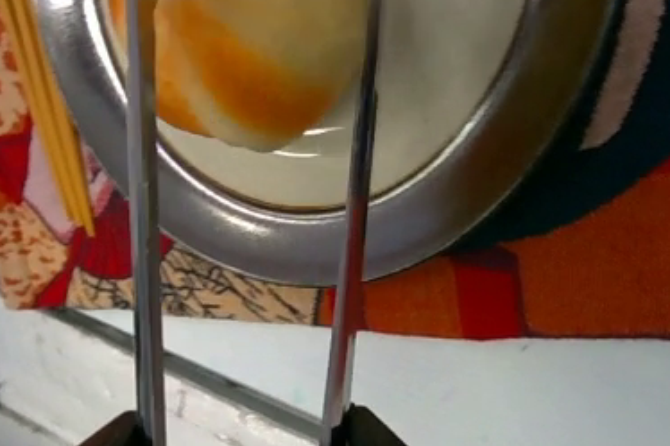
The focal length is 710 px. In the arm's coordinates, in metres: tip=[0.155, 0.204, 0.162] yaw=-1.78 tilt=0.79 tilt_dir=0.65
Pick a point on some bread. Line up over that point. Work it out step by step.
Bread: pixel (249, 38)
Going straight down, the gripper lands at: (480, 269)
Error right in the picture ≈ -0.050 m
Error up in the picture ≈ 0.074 m
Picture right, in the arm's axes = (cos(yaw), sin(yaw)) = (cos(-1.78), sin(-1.78)) = (-0.208, -0.978)
Picture up, in the arm's axes = (-sin(yaw), cos(yaw)) = (0.978, -0.208)
Move = error right · picture right + error up · picture up = -0.050 · (-0.208, -0.978) + 0.074 · (0.978, -0.208) = (0.083, 0.034) m
Target = tip + move = (0.155, 0.204) + (0.083, 0.034) = (0.238, 0.238) m
Distance to move = √(0.083² + 0.034²) = 0.090 m
Already lined up (within 0.02 m)? 0.090 ≥ 0.02, so no
